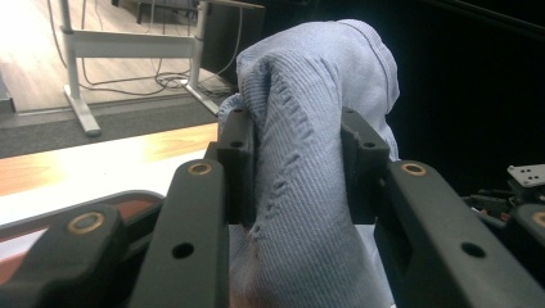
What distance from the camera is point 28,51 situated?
6.443 feet

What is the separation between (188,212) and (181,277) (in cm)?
1.7

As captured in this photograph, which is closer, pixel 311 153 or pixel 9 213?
pixel 311 153

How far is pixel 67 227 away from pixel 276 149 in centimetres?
5.7

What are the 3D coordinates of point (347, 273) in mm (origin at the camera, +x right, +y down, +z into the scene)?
(23, 37, 86)

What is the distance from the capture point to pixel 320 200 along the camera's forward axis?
8.5 cm

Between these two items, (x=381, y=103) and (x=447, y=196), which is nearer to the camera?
(x=447, y=196)

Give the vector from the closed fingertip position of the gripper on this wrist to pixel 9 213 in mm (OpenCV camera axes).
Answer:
(-296, 71, 200)

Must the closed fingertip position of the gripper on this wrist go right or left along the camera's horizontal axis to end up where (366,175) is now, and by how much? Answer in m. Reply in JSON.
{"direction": "right", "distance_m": 0.025}

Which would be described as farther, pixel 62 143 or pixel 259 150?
pixel 62 143

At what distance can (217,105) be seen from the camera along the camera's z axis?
2141 millimetres

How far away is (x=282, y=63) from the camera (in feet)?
0.307

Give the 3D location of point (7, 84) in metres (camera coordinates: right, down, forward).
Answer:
(-1.525, -0.404, 1.593)

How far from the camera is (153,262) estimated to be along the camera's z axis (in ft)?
0.165

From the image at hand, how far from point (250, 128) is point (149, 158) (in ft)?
1.413

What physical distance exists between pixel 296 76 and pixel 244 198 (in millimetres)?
43

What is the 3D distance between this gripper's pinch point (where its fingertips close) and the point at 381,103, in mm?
69

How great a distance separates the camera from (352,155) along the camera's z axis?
0.089 meters

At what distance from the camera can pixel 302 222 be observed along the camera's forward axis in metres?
0.083

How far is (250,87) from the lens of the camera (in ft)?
0.326

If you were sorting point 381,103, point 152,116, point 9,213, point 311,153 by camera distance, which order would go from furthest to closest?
1. point 152,116
2. point 9,213
3. point 381,103
4. point 311,153

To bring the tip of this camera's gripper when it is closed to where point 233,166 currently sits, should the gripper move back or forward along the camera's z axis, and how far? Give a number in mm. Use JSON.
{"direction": "back", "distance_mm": 23}

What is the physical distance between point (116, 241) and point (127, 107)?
1.935 meters

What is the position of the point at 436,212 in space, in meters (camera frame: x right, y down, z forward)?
(0.037, 0.013, 0.062)

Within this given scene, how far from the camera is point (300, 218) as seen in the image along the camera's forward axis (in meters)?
0.083

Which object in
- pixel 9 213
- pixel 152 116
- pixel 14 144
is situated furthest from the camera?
pixel 152 116
